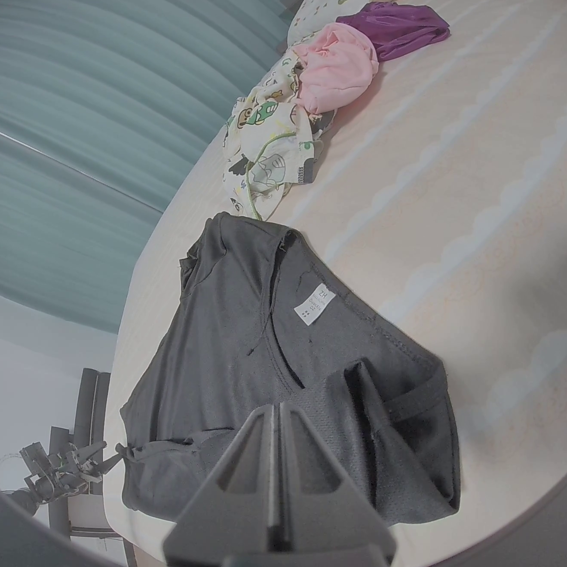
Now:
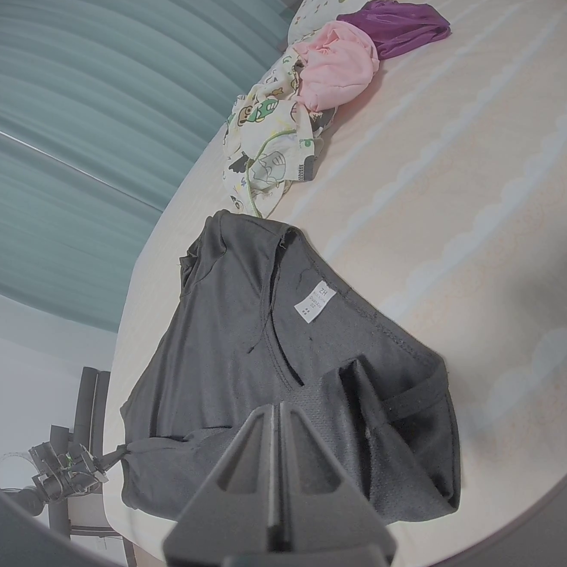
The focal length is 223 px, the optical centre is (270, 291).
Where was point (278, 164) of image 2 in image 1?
[278, 167]
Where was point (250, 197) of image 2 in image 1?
[250, 200]
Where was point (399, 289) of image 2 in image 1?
[398, 292]
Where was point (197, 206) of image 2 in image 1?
[197, 207]
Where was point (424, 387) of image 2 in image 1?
[423, 389]
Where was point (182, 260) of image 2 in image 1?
[181, 262]
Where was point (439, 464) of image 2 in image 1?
[439, 465]
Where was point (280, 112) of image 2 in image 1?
[280, 115]
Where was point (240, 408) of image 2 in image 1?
[240, 410]
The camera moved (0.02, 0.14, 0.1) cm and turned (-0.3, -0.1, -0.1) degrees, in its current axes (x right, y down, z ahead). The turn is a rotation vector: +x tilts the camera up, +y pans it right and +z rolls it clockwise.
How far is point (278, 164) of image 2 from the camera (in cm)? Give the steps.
Same point in image 1: (278, 167)
Lens distortion: too large to triangulate
Depth by eye: about 24.3 cm
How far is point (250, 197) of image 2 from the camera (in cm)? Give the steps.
Same point in image 1: (250, 200)
Lens distortion: small
With the camera's turn undone = (250, 200) rotated by (0.3, 0.1, 0.1) degrees = (251, 199)
Shift in y = 199 - 197 = 2 px, too small to triangulate
Depth by eye: about 27.2 cm
